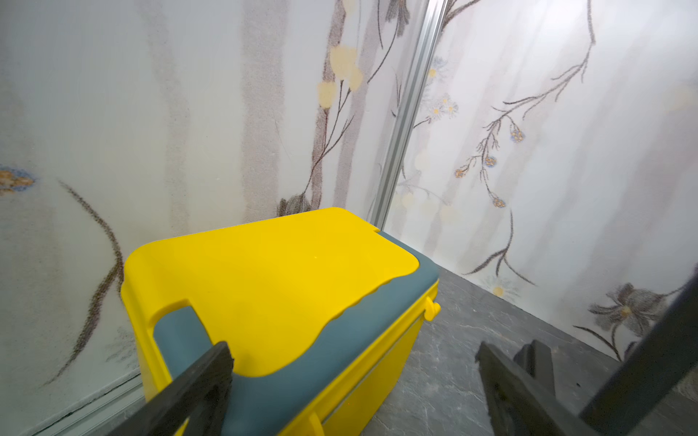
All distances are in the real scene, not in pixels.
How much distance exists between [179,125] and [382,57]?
1.235 ft

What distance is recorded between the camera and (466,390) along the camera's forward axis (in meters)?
0.285

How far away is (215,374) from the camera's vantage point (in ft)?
0.281

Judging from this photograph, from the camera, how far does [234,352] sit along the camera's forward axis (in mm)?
109

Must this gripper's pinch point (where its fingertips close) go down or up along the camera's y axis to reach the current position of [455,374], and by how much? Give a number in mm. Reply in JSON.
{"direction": "down", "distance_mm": 132}

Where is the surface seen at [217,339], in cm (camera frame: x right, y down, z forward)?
(-6.3, 5.3, 11.2)

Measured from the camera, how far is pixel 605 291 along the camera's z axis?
446 mm

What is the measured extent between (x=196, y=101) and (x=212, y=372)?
254 mm

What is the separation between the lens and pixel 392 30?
0.462 meters

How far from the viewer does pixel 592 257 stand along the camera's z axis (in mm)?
447

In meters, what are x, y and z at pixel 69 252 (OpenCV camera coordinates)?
(-0.239, 0.029, 0.204)

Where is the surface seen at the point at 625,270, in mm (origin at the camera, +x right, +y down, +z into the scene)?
(475, 91, 428)

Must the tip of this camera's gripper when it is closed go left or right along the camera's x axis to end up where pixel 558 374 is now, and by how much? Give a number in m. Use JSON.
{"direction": "right", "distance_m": 0.284}

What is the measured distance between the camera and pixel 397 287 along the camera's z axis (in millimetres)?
178

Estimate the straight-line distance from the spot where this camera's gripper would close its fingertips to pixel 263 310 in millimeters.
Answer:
63

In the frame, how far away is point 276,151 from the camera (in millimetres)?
352

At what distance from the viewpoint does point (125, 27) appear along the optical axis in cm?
19.0

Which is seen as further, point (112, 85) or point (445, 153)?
point (445, 153)

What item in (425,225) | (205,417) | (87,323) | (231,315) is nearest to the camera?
(205,417)

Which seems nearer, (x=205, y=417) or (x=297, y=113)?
(x=205, y=417)

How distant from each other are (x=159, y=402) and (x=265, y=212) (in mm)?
318

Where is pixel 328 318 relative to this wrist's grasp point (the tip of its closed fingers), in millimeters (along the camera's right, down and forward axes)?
(-15, 4, 43)

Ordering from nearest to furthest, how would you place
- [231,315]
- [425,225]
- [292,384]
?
1. [292,384]
2. [231,315]
3. [425,225]

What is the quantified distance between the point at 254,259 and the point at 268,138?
0.700ft

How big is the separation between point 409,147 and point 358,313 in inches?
19.80

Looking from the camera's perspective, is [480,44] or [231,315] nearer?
[231,315]

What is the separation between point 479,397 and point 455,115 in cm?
46.9
